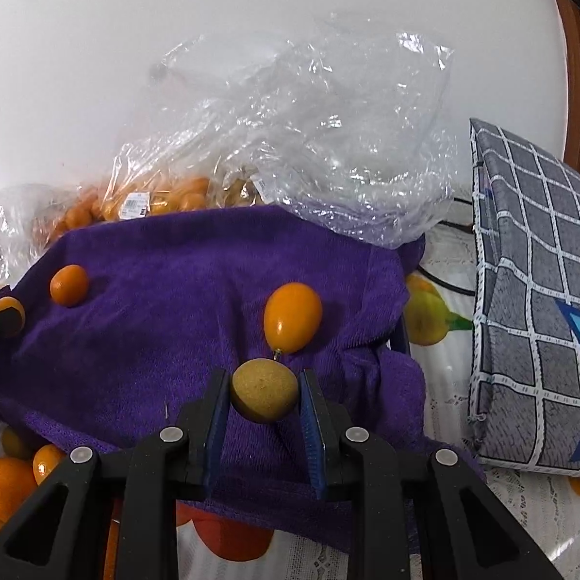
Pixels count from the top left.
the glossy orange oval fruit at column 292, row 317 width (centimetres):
3.2
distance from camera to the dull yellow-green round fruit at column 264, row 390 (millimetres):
106
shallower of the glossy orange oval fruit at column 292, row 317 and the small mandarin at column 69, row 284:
glossy orange oval fruit
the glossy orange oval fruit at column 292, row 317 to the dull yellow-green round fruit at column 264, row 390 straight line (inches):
2.2
